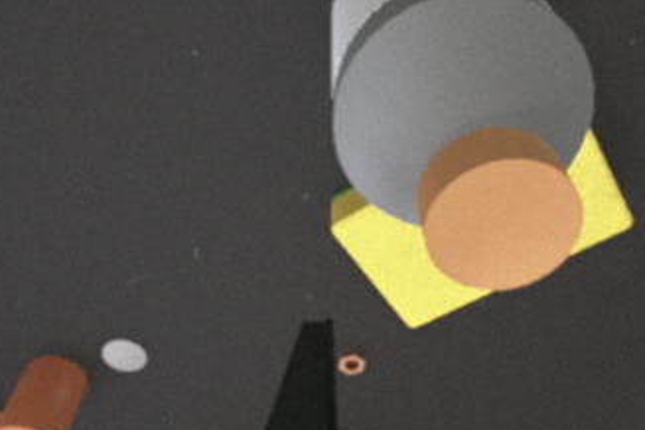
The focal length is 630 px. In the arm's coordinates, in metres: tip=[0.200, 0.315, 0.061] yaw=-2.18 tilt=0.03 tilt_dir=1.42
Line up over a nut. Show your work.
Nut: pixel (350, 363)
Where the gripper would land: (480, 230)
Error right in the image ≈ -0.030 m
Error up in the image ≈ -0.172 m
Image right, in the arm's axes = (cos(yaw), sin(yaw)) = (cos(-2.18), sin(-2.18)) = (-0.572, -0.820)
Image up, in the arm's axes = (-sin(yaw), cos(yaw)) = (0.820, -0.572)
Move = error right × image right + error up × image up = -0.030 × (-0.572, -0.820) + (-0.172) × (0.820, -0.572) = (-0.124, 0.123) m
Target = tip + move = (0.200, 0.315) + (-0.124, 0.123) = (0.076, 0.438) m
Distance to move = √((-0.124)² + 0.123²) = 0.175 m
Already lined up (within 0.02 m)? 0.175 ≥ 0.02, so no
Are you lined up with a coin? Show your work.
Coin: pixel (125, 354)
Where the gripper would land: (480, 230)
Error right in the image ≈ -0.155 m
Error up in the image ≈ -0.162 m
Image right, in the arm's axes = (cos(yaw), sin(yaw)) = (cos(-2.18), sin(-2.18)) = (-0.572, -0.820)
Image up, in the arm's axes = (-sin(yaw), cos(yaw)) = (0.820, -0.572)
Move = error right × image right + error up × image up = -0.155 × (-0.572, -0.820) + (-0.162) × (0.820, -0.572) = (-0.044, 0.220) m
Target = tip + move = (0.200, 0.315) + (-0.044, 0.220) = (0.156, 0.535) m
Distance to move = √((-0.044)² + 0.220²) = 0.224 m
Lined up (within 0.02 m)? 0.224 ≥ 0.02, so no
